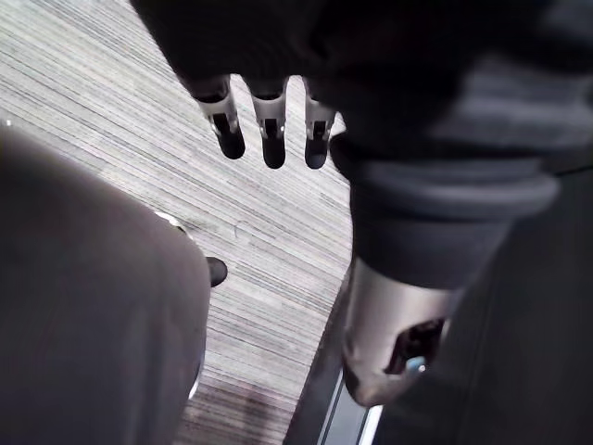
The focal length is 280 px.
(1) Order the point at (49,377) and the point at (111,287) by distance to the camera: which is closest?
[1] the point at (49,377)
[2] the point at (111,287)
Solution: 1
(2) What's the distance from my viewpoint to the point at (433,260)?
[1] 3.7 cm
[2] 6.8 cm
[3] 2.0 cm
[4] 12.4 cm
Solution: 2
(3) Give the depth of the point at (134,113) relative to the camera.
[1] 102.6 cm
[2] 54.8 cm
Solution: 2
